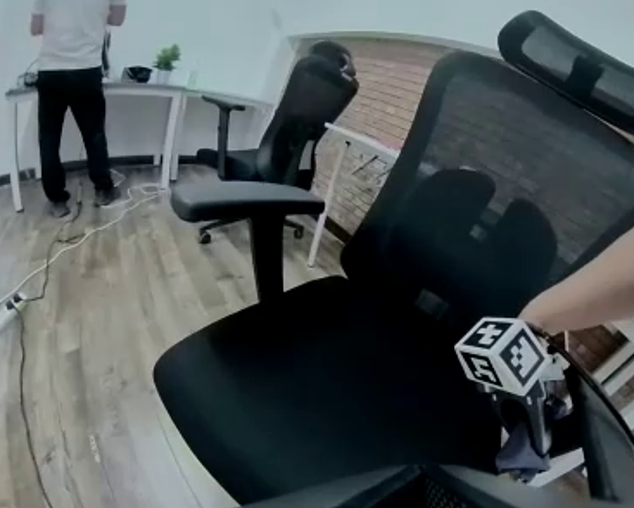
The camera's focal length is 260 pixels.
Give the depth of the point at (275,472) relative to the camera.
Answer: 234 millimetres
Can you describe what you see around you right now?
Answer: I'm in a room with a wood-look floor, pale walls and a section of brick. A black mesh-backed chair fills much of my view, with another black chair behind it, and an arm reaches in from the right near a cube with black and white markers. At the far left, a person in a white top and dark trousers stands at a white desk with a small green plant on it.
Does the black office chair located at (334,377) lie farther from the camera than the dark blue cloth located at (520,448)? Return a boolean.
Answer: true
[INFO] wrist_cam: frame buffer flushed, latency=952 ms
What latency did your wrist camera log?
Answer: 952 ms
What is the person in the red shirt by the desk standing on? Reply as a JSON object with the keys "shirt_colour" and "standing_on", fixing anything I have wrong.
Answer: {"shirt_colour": "white", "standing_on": "wood-look floor"}
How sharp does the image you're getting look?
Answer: Somewhat soft, with wide-angle distortion
